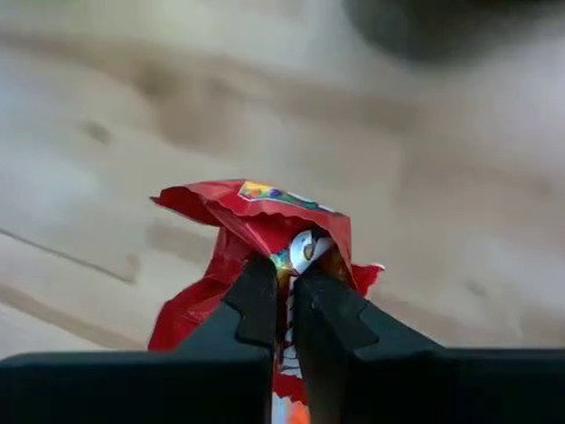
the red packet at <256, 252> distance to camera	103 millimetres
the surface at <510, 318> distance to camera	200 millimetres
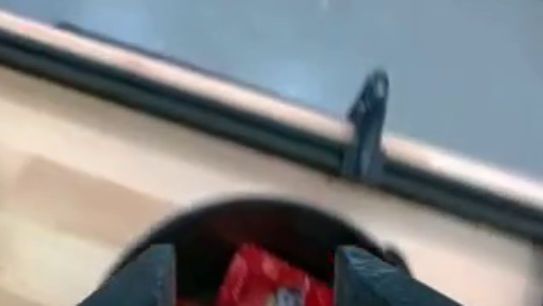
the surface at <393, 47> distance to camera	1447 millimetres
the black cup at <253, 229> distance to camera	261 millimetres
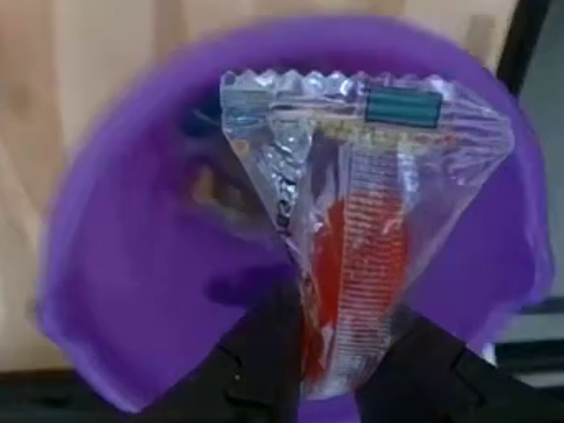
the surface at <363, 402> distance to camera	92 millimetres
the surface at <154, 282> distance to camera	232 millimetres
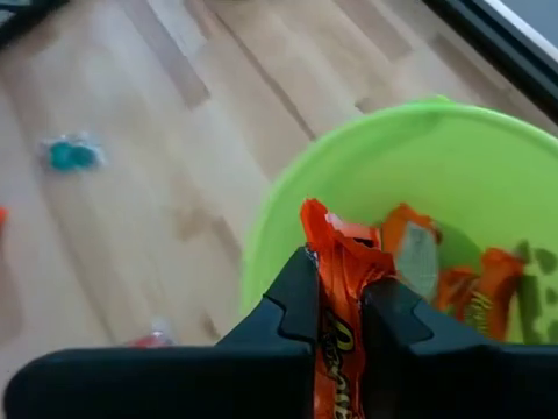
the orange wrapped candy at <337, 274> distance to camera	86 millimetres
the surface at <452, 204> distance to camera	206 millimetres
